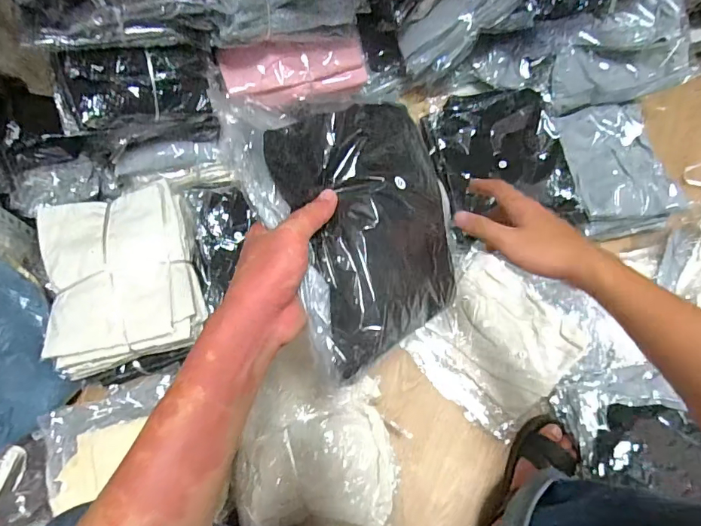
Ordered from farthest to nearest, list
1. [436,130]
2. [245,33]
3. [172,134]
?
[436,130] → [172,134] → [245,33]

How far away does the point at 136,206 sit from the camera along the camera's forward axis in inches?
29.40

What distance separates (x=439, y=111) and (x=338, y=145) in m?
0.489

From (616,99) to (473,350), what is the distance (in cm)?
51.5

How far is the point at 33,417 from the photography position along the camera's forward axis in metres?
0.703

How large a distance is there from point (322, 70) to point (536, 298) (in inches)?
19.86

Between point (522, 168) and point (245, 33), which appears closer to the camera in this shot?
point (245, 33)

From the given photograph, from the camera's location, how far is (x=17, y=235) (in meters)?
0.744

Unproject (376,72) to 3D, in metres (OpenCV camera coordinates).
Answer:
(0.049, -0.359, 0.871)

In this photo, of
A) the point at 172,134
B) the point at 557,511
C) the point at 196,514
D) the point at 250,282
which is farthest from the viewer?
the point at 172,134

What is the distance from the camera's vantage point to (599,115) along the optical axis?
85.2 centimetres

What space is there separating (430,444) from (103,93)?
0.711 metres

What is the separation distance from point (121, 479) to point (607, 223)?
2.659 feet

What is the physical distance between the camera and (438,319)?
784 millimetres

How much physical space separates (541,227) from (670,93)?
78.1 centimetres

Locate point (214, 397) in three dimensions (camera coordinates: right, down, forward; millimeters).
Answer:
(-89, 88, 301)

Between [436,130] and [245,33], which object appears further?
[436,130]

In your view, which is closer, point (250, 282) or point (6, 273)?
point (250, 282)

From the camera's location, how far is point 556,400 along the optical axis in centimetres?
72.3

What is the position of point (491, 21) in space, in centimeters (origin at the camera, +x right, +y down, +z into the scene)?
(23.9, -40.9, 78.2)

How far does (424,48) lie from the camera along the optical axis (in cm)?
80.7

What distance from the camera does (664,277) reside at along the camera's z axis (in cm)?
78.0

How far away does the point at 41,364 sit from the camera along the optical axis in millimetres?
727
